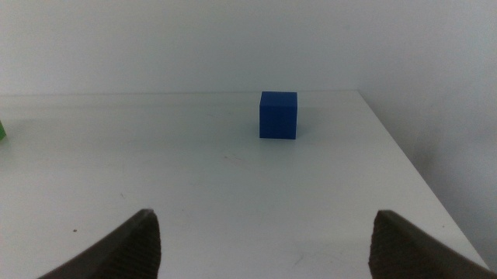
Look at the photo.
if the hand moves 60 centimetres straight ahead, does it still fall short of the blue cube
No

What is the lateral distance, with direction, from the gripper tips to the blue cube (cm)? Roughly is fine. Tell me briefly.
3 centimetres right, more or less.

